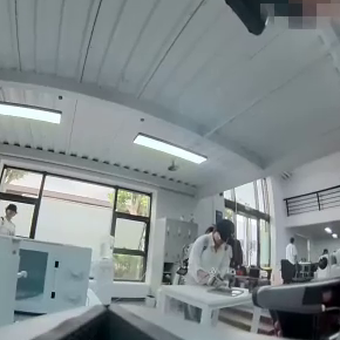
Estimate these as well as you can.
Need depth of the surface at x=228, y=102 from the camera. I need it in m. about 2.382 m
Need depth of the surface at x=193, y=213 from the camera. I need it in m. about 4.700 m
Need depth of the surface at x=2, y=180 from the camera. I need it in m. about 2.478 m
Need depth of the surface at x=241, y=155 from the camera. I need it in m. about 3.142 m
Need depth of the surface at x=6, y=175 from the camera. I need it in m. about 2.556 m
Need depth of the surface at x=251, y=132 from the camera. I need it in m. about 2.898 m
